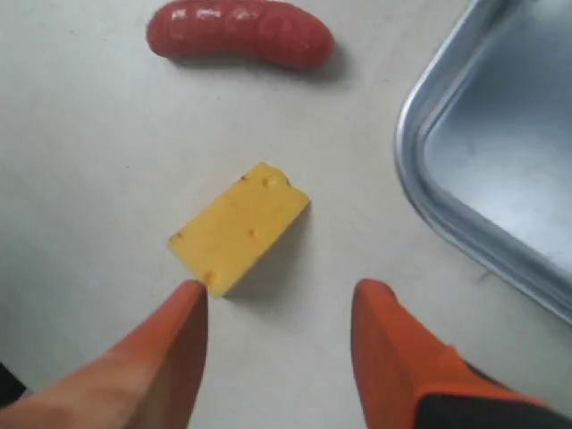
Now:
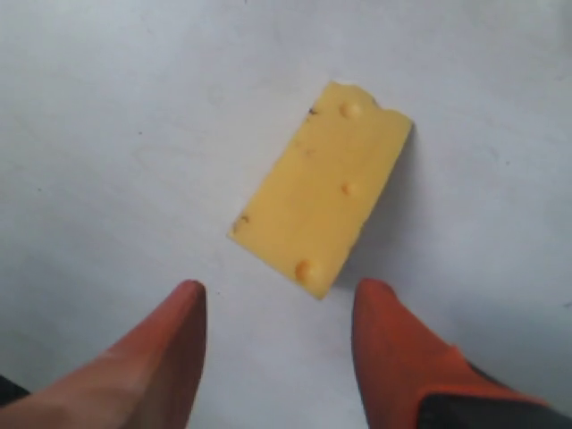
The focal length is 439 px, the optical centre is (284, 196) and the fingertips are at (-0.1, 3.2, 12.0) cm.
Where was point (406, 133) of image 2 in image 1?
[303, 205]
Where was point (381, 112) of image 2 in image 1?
[290, 188]
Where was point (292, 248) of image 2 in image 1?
[205, 262]
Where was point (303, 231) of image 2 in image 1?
[215, 251]
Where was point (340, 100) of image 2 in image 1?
[264, 175]
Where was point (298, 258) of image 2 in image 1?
[208, 269]
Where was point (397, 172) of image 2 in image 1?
[295, 231]
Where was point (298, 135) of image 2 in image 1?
[229, 191]
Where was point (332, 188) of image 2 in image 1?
[242, 230]
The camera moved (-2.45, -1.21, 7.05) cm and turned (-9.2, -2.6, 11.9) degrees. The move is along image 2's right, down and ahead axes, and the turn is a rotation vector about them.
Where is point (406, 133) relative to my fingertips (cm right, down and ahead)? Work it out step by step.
Match in image 1: (303, 205)
Lens distortion: small
Corrected for the turn = (303, 205) rotated by (9.2, 2.6, -11.9) degrees = (317, 128)
Disparity in x = 317 - 406 = -89 px
Pixels from centre = 317 - 284 = 33 px
Depth = (focal length * move right - pixels from centre * move ahead) / disparity = (439 * (-2.45) - 33 * 7.05) / (-89) = (-1075.55 - 232.65) / (-89) = -1308.2 / (-89) = 14.7 cm
Right of the camera = (x - centre x) * depth / focal length = (406 - 284) * 14.7 / 439 = 4.1 cm
Down from the camera = (y - centre y) * depth / focal length = (133 - 196) * 14.7 / 439 = -2.1 cm
From the fingertips = (right, down, depth) - fingertips = (4.1, -2.1, 14.7) - (-0.1, 3.2, 12.0) = (4.2, -5.3, 2.7) cm
Between the fingers? no
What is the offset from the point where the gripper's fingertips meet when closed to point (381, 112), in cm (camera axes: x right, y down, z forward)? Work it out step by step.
Match in image 1: (290, 188)
Lens distortion: small
Corrected for the turn = (290, 188) rotated by (9.2, 2.6, -11.9) degrees = (301, 114)
Disparity in x = 301 - 381 = -80 px
Pixels from centre = 301 - 284 = 17 px
Depth = (focal length * move right - pixels from centre * move ahead) / disparity = (439 * (-2.45) - 17 * 7.05) / (-80) = (-1075.55 - 119.85) / (-80) = -1195.4 / (-80) = 14.9 cm
Right of the camera = (x - centre x) * depth / focal length = (381 - 284) * 14.9 / 439 = 3.3 cm
Down from the camera = (y - centre y) * depth / focal length = (112 - 196) * 14.9 / 439 = -2.9 cm
From the fingertips = (right, down, depth) - fingertips = (3.3, -2.9, 14.9) - (-0.1, 3.2, 12.0) = (3.4, -6.1, 2.9) cm
Between the fingers? no
